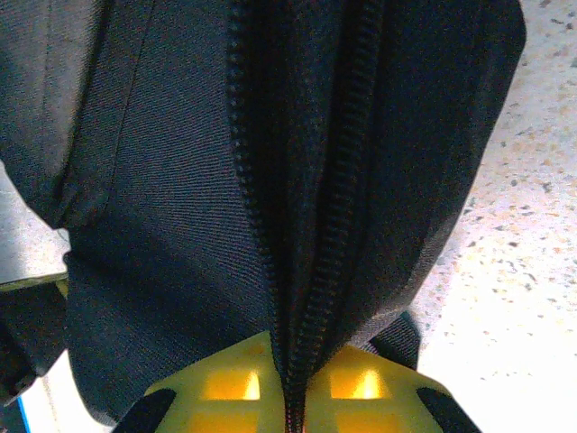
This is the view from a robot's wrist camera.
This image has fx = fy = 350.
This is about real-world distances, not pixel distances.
the spot at (141, 143)–the spot at (526, 390) distance = 8.1 inches
relative depth the spot at (141, 143) wrt the spot at (526, 390) = 2.0 inches
distance camera to the spot at (244, 391) = 2.8 inches
the spot at (277, 182)–the zip at (339, 226) distance = 0.6 inches
